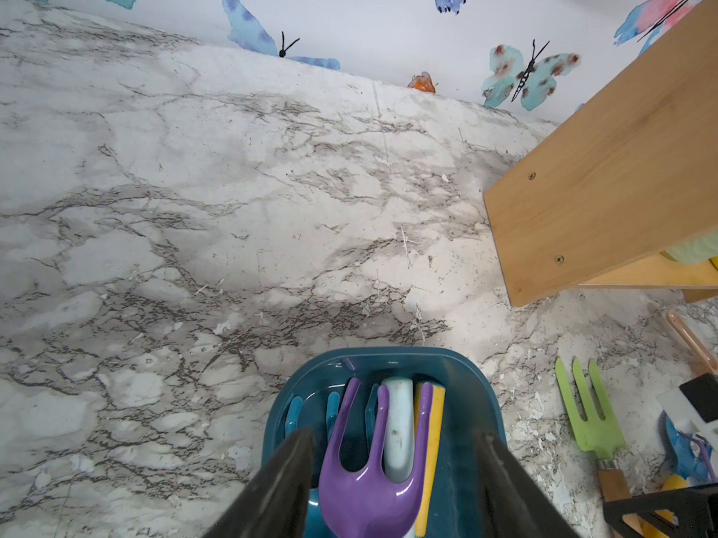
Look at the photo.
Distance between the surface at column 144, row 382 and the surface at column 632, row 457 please 19 inches.
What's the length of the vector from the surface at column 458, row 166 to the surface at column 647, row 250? 9 inches.
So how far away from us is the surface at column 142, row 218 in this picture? 11 inches.
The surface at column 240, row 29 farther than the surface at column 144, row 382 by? 5 inches.
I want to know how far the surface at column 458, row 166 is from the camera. 16 inches.
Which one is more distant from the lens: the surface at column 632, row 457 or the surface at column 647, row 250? The surface at column 632, row 457.
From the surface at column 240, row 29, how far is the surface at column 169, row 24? 3 inches.
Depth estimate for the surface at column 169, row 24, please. 14 inches.
